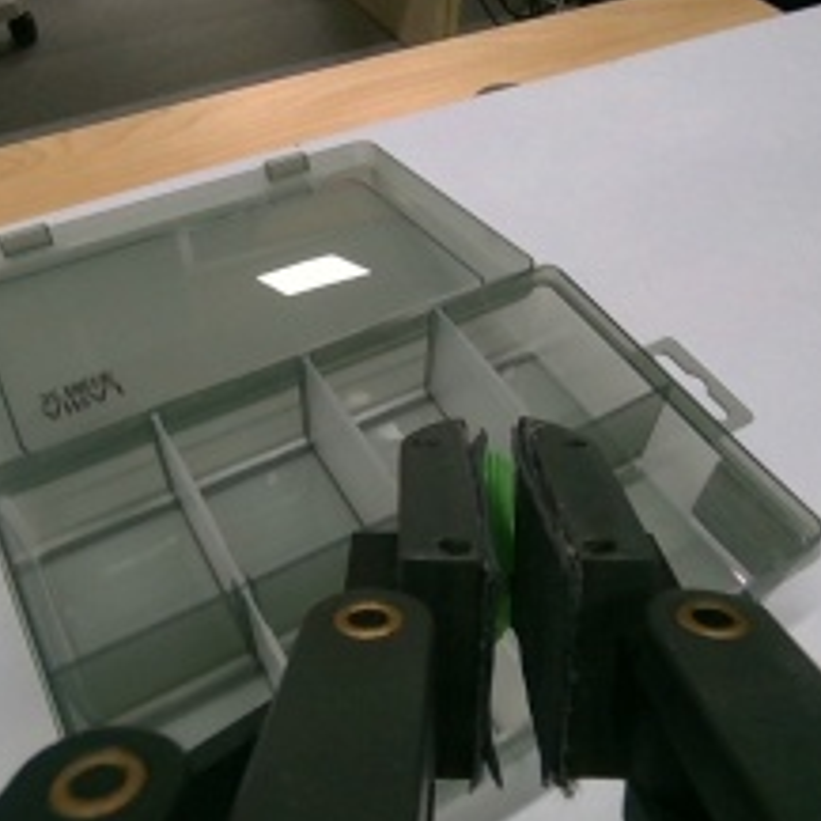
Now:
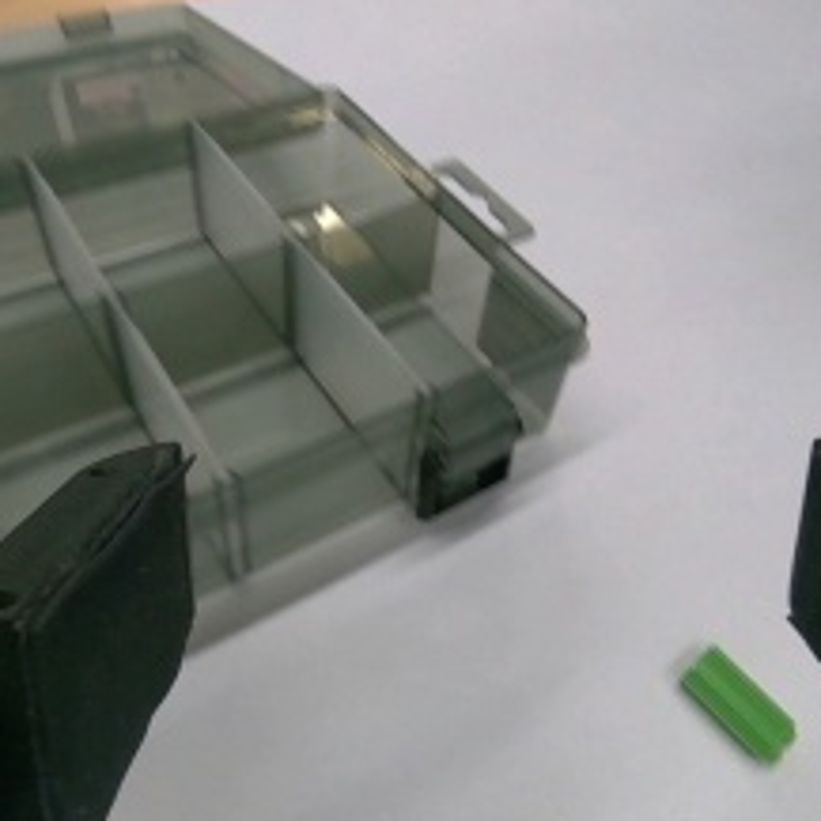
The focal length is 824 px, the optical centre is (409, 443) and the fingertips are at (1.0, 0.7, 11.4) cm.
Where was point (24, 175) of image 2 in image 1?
[301, 370]
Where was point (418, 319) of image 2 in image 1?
[632, 482]
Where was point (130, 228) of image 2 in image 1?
[369, 391]
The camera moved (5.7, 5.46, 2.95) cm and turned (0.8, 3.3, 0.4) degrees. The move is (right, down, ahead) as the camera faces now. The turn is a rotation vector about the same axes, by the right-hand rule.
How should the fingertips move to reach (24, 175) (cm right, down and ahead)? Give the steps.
Match in image 1: (301, 370)
Lens distortion: small
Corrected for the turn = (301, 370) rotated by (-0.8, -3.3, -0.4) degrees = (252, 382)
Disparity in x = 252 - 24 = 228 px
Pixels from centre = 252 - 409 = -157 px
Depth = (focal length * move right - pixels from centre * move ahead) / disparity = (824 * 5.7 - (-157) * 2.95) / 228 = (4696.8 - (-463.15)) / 228 = 5159.95 / 228 = 22.6 cm
Right of the camera = (x - centre x) * depth / focal length = (24 - 409) * 22.6 / 824 = -10.6 cm
Down from the camera = (y - centre y) * depth / focal length = (175 - 443) * 22.6 / 824 = -7.4 cm
Offset = (right, down, depth) - fingertips = (-10.6, -7.4, 22.6) - (1.0, 0.7, 11.4) = (-11.6, -8.1, 11.2) cm
Is that point where the fingertips would close? no
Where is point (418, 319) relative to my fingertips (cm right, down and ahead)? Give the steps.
Match in image 1: (632, 482)
Lens distortion: small
Corrected for the turn = (632, 482) rotated by (-0.8, -3.3, -0.4) degrees = (582, 492)
Disparity in y = 492 - 319 = 173 px
Pixels from centre = 492 - 443 = 49 px
Depth = (focal length * move down - pixels from centre * move ahead) / disparity = (824 * 5.46 - 49 * 2.95) / 173 = (4499.04 - 144.55) / 173 = 4354.49 / 173 = 25.2 cm
Right of the camera = (x - centre x) * depth / focal length = (418 - 409) * 25.2 / 824 = 0.3 cm
Down from the camera = (y - centre y) * depth / focal length = (319 - 443) * 25.2 / 824 = -3.8 cm
Offset = (right, down, depth) - fingertips = (0.3, -3.8, 25.2) - (1.0, 0.7, 11.4) = (-0.7, -4.5, 13.8) cm
Is that point where the fingertips would close? no
